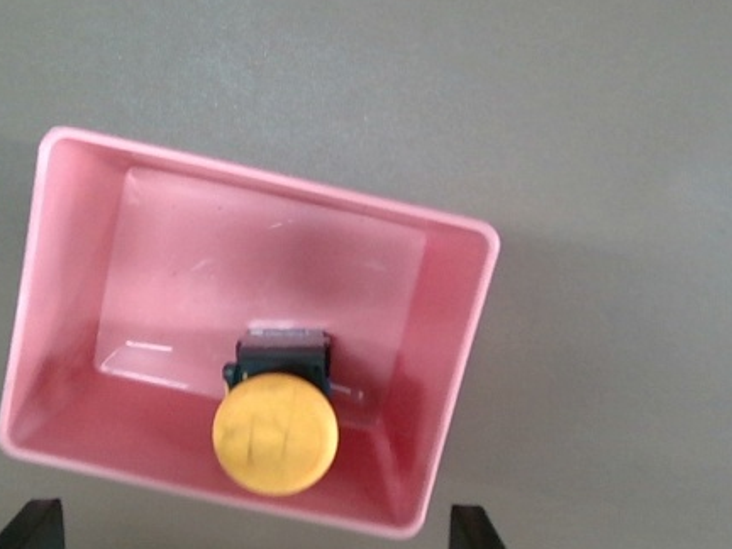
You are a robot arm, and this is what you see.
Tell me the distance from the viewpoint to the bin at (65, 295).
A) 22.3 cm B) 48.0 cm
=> A
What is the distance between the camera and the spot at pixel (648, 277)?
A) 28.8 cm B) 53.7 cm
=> A
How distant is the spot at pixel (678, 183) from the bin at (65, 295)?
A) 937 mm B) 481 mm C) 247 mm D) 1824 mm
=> C
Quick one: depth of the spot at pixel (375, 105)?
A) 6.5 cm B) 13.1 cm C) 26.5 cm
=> C
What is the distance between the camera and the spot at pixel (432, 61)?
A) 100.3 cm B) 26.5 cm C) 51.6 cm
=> B
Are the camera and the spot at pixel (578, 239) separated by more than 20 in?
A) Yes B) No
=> B
